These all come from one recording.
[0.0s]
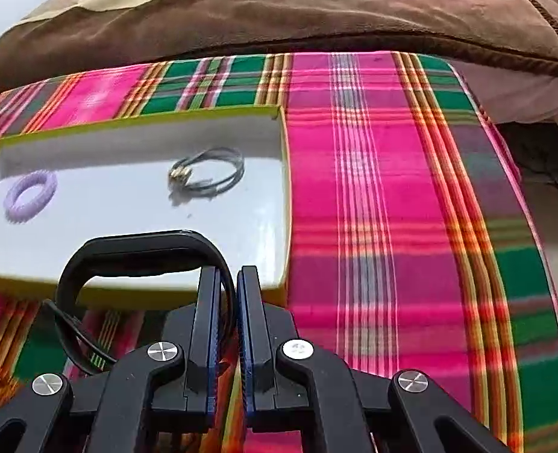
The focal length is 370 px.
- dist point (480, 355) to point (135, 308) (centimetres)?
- 19.3 centimetres
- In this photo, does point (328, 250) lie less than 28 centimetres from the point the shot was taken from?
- yes
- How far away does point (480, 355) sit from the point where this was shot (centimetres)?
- 17.1 centimetres
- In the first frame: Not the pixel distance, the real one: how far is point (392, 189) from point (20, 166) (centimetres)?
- 33.0 centimetres
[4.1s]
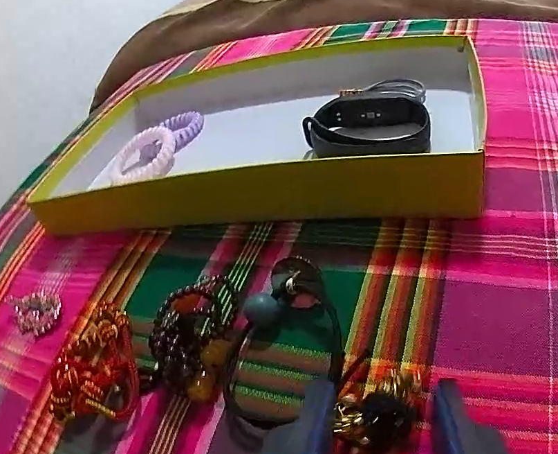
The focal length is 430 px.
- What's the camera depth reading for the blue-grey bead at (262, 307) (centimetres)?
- 15.3 centimetres
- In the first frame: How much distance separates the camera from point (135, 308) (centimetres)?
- 19.7 centimetres
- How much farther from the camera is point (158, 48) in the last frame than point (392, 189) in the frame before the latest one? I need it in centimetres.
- 60.9 centimetres
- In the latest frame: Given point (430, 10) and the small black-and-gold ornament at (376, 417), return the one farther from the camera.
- point (430, 10)
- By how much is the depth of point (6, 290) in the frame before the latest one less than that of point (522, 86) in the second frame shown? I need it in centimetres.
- 4.5 centimetres
